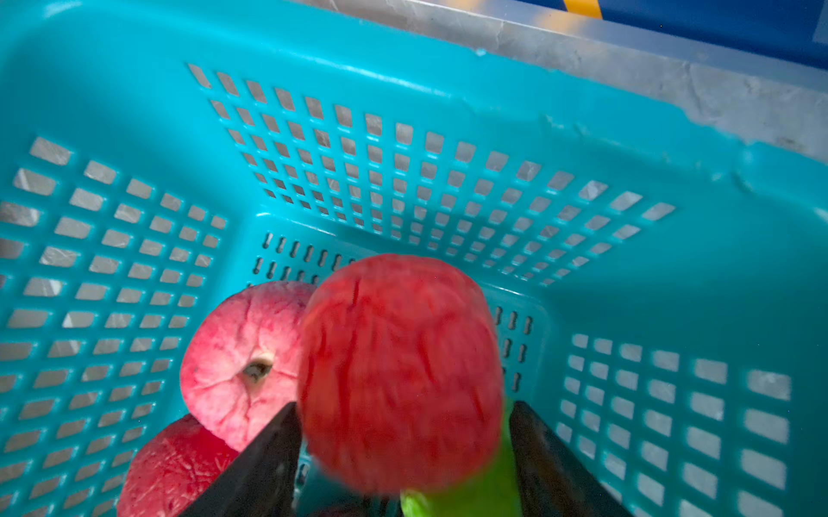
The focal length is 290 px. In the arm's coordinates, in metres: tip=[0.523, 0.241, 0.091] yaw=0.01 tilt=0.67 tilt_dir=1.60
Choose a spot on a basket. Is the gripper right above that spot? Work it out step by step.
Basket: pixel (448, 103)
Going straight down, the gripper lands at: (408, 419)
Offset right in the picture ≈ 0.011 m
Offset up in the picture ≈ 0.085 m
Picture right, in the arm's axes = (cos(yaw), sin(yaw)) = (cos(0.01), sin(0.01)) = (1.000, 0.010)
Picture up, in the arm's axes = (-sin(yaw), cos(yaw)) = (-0.010, 1.000)
Move = offset right · picture right + offset up · picture up = 0.011 · (1.000, 0.010) + 0.085 · (-0.010, 1.000) = (0.010, 0.085) m
Target = tip + move = (0.523, 0.241) + (0.010, 0.085) = (0.533, 0.326) m
Length of the move = √(0.010² + 0.085²) = 0.086 m
Lined up (within 0.02 m)? 0.086 ≥ 0.02, so no
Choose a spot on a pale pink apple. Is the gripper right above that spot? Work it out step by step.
Pale pink apple: pixel (242, 367)
Going straight down, the gripper lands at: (408, 419)
Offset right in the picture ≈ -0.063 m
Offset up in the picture ≈ 0.013 m
Picture right, in the arm's axes = (cos(yaw), sin(yaw)) = (cos(0.01), sin(0.01)) = (1.000, 0.010)
Picture up, in the arm's axes = (-sin(yaw), cos(yaw)) = (-0.010, 1.000)
Move = offset right · picture right + offset up · picture up = -0.063 · (1.000, 0.010) + 0.013 · (-0.010, 1.000) = (-0.063, 0.012) m
Target = tip + move = (0.523, 0.241) + (-0.063, 0.012) = (0.460, 0.253) m
Length of the move = √((-0.063)² + 0.012²) = 0.064 m
Lined up (within 0.02 m)? 0.064 ≥ 0.02, so no
